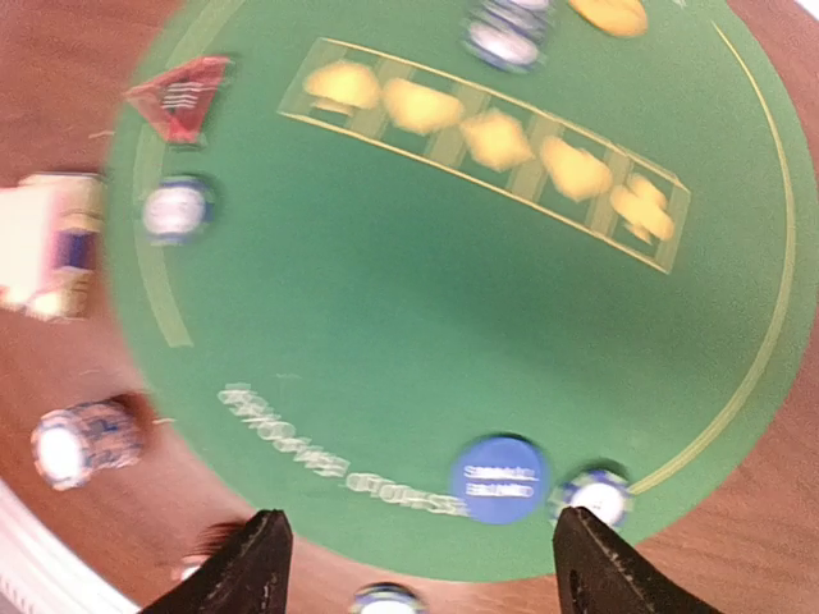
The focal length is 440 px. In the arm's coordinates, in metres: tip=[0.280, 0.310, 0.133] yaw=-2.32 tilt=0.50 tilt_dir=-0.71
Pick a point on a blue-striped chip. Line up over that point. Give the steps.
Blue-striped chip: at (598, 491)
Going straight down, the gripper lands at: (428, 431)
Offset right in the picture ≈ 0.089 m
Offset up in the picture ≈ -0.037 m
Picture right, in the arm's axes = (cos(yaw), sin(yaw)) = (cos(-2.32), sin(-2.32)) = (-0.681, -0.732)
Picture up, in the arm's axes = (-sin(yaw), cos(yaw)) = (0.732, -0.681)
Move = offset right * picture right + offset up * picture up = 0.089 * (-0.681, -0.732) + (-0.037) * (0.732, -0.681) = (-0.088, -0.040) m
Target = tip + move = (0.280, 0.310) + (-0.088, -0.040) = (0.192, 0.270) m
Distance to move = sqrt((-0.088)^2 + (-0.040)^2) = 0.097 m
Lined up to begin with (within 0.02 m)? 0.097 >= 0.02, so no
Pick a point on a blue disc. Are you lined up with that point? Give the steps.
Blue disc: at (502, 476)
Going straight down, the gripper lands at: (428, 431)
Offset right in the picture ≈ 0.037 m
Offset up in the picture ≈ -0.025 m
Picture right, in the arm's axes = (cos(yaw), sin(yaw)) = (cos(-2.32), sin(-2.32)) = (-0.681, -0.732)
Picture up, in the arm's axes = (-sin(yaw), cos(yaw)) = (0.732, -0.681)
Move = offset right * picture right + offset up * picture up = 0.037 * (-0.681, -0.732) + (-0.025) * (0.732, -0.681) = (-0.043, -0.010) m
Target = tip + move = (0.280, 0.310) + (-0.043, -0.010) = (0.237, 0.300) m
Distance to move = sqrt((-0.043)^2 + (-0.010)^2) = 0.044 m
Lined up (within 0.02 m)? 0.044 >= 0.02, so no
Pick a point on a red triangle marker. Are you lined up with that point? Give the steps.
Red triangle marker: at (174, 101)
Going straight down, the gripper lands at: (428, 431)
Offset right in the picture ≈ -0.147 m
Offset up in the picture ≈ 0.189 m
Picture right, in the arm's axes = (cos(yaw), sin(yaw)) = (cos(-2.32), sin(-2.32)) = (-0.681, -0.732)
Picture up, in the arm's axes = (-sin(yaw), cos(yaw)) = (0.732, -0.681)
Move = offset right * picture right + offset up * picture up = -0.147 * (-0.681, -0.732) + 0.189 * (0.732, -0.681) = (0.238, -0.021) m
Target = tip + move = (0.280, 0.310) + (0.238, -0.021) = (0.518, 0.289) m
Distance to move = sqrt(0.238^2 + (-0.021)^2) = 0.239 m
Lined up (within 0.02 m)? 0.239 >= 0.02, so no
